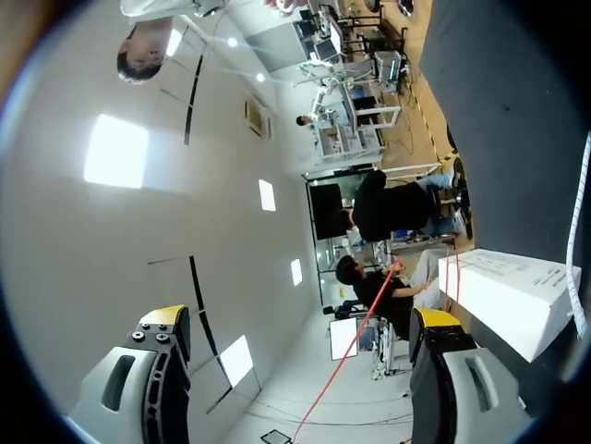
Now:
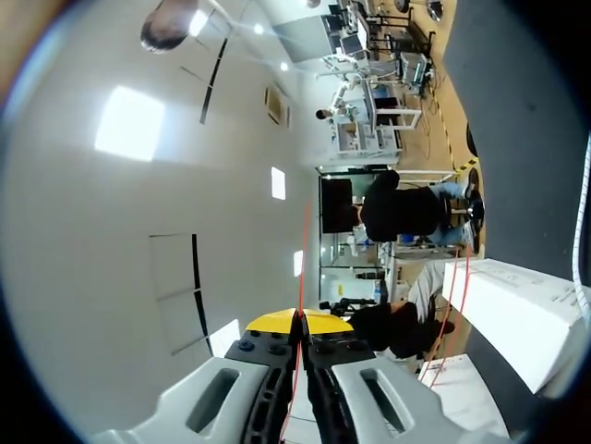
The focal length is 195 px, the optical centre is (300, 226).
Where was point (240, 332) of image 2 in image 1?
[248, 347]
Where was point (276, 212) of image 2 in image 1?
[268, 224]
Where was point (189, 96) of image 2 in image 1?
[171, 119]
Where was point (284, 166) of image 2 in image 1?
[271, 178]
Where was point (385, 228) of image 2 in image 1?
[378, 228]
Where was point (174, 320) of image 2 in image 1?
hidden
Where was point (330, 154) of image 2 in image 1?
[314, 159]
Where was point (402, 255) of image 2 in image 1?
[398, 251]
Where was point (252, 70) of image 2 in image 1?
[229, 86]
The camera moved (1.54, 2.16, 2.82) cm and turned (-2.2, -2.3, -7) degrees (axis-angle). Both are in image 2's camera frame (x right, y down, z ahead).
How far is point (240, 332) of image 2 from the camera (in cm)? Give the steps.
In image 1: (248, 347)
Lens distortion: too large to triangulate
Depth by eye ≈ 249.3 cm
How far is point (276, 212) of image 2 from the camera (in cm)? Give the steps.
In image 1: (268, 224)
Lens distortion: small
Without the rotation = (268, 224) rotated by (2.2, 2.3, 7) degrees = (277, 213)
Disparity in x = 277 − 276 = 1 px, too small to triangulate
Depth by eye ≈ 378.5 cm
